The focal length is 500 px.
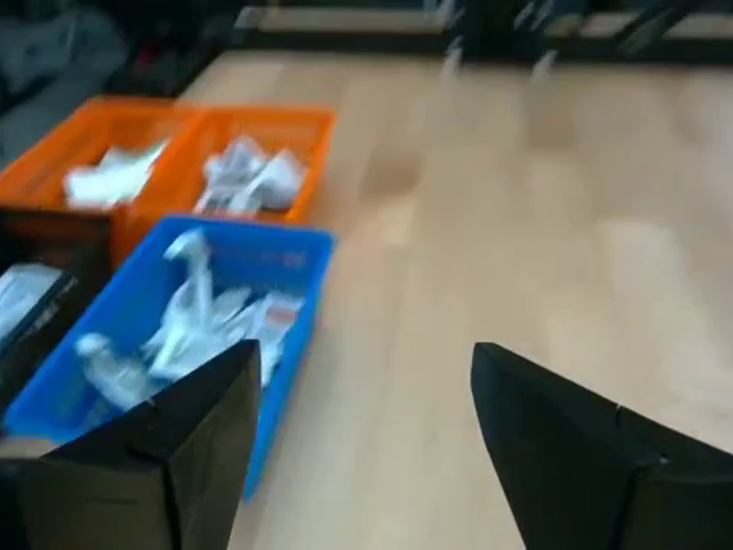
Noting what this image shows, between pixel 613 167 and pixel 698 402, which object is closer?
pixel 698 402

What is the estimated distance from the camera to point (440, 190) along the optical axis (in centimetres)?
40.9

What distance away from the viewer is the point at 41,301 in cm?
25.1

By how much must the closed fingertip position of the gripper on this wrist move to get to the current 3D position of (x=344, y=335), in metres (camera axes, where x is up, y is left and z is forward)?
(-0.016, 0.014, 0.189)

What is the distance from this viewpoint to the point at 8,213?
1.028ft

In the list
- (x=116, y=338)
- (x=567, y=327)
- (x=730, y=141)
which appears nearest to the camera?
(x=116, y=338)

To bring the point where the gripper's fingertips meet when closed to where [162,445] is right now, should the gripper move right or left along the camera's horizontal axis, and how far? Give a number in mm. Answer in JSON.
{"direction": "left", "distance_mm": 26}

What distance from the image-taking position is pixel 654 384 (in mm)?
277

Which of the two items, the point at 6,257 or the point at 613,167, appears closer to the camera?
the point at 6,257

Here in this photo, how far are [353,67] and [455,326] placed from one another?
40.5 cm

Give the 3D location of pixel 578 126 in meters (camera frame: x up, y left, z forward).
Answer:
(0.141, -0.198, 0.485)

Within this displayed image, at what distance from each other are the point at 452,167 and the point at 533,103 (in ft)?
0.505

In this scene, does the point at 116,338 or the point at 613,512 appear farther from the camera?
the point at 116,338

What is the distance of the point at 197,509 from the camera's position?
0.066m

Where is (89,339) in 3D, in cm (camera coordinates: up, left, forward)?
(-3.3, 13.9, 23.6)

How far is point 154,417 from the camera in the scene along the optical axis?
0.066m

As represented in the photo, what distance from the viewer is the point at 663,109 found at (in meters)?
0.511

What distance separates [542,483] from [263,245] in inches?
9.43

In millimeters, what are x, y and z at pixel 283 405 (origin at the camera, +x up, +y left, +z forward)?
(-69, 44, 258)

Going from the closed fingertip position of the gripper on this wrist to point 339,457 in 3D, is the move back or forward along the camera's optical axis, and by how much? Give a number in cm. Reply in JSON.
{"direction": "forward", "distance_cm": 13.3}

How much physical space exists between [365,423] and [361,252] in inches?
5.29

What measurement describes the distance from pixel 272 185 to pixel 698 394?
0.989 ft

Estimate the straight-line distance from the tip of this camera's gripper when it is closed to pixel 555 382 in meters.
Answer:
0.039

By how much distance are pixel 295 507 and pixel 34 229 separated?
0.257 meters

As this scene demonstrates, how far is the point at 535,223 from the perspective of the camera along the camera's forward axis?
0.377 m

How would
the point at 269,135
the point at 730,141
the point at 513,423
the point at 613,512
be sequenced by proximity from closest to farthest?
1. the point at 613,512
2. the point at 513,423
3. the point at 269,135
4. the point at 730,141

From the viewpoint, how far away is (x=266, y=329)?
0.933ft
